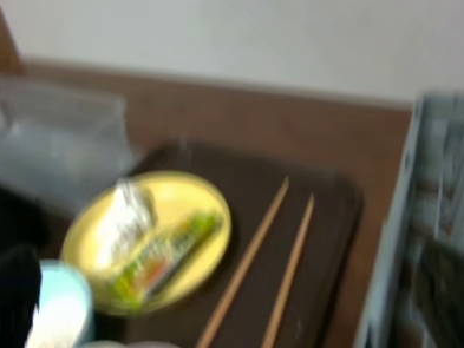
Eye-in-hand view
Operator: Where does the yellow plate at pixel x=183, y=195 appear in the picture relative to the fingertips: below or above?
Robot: Above.
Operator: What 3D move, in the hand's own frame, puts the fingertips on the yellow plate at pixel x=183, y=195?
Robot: Left by 50 millimetres / down by 201 millimetres / forward by 338 millimetres.
